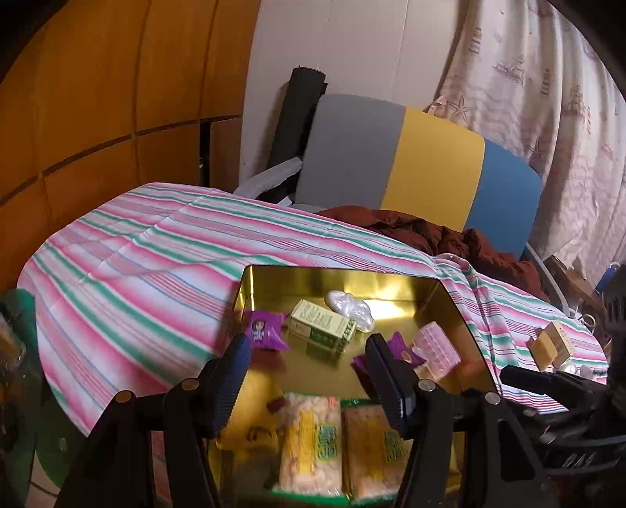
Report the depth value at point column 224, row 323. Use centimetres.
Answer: roughly 28 cm
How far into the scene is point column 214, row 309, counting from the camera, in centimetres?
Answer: roughly 29 cm
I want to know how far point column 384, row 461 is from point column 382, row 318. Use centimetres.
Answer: roughly 20 cm
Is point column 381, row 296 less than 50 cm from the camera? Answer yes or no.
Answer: yes
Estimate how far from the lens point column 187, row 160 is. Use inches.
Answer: roughly 36 in
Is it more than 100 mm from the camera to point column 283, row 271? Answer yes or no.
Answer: yes
